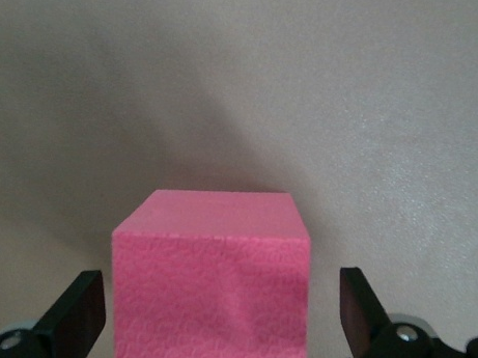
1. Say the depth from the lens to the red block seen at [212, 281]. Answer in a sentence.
The depth at the red block seen at [212, 281] is 116mm.
